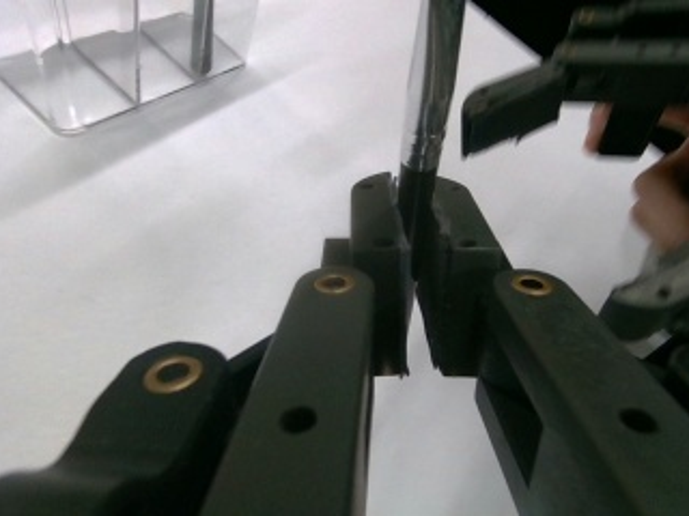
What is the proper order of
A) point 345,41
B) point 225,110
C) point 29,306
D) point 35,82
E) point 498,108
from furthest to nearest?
point 345,41 > point 225,110 > point 35,82 > point 29,306 > point 498,108

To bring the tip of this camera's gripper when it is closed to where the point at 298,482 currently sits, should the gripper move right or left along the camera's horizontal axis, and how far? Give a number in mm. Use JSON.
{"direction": "left", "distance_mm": 17}

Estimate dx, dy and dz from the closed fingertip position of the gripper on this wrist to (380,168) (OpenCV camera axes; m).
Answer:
(0.011, -0.054, 0.199)

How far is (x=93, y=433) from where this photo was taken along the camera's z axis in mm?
54

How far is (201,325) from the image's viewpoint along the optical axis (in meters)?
0.22

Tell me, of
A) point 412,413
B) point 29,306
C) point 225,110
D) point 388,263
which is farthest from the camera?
point 225,110

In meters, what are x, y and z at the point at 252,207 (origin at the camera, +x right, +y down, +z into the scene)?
(-0.049, -0.028, 0.258)

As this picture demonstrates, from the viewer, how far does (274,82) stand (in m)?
0.31

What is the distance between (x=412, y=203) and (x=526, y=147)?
12.66 inches

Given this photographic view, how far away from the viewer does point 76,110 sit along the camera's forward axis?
0.23m

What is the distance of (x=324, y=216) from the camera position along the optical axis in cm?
27.1

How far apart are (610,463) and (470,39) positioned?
1.507 ft

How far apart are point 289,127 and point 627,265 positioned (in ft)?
0.89

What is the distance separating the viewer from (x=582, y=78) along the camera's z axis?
0.518 feet

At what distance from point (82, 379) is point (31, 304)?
0.127 ft

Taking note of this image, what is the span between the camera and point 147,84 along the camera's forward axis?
0.26 metres

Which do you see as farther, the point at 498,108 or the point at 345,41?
the point at 345,41

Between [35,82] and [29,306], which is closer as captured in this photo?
[29,306]

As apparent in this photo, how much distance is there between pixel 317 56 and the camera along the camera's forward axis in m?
0.34

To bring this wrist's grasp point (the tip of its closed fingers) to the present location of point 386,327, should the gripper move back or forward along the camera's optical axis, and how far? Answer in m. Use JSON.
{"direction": "back", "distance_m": 0.018}

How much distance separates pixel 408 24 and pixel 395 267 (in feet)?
1.28

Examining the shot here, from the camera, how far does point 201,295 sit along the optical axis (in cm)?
22.4

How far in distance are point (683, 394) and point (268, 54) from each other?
32.7 cm

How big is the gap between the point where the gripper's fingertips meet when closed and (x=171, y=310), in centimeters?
14.3

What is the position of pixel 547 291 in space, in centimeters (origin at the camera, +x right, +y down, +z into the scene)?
(3.3, 0.5, 7.3)

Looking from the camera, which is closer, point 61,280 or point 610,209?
point 61,280

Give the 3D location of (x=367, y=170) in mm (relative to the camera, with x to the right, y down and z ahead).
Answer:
(15, -56, 301)
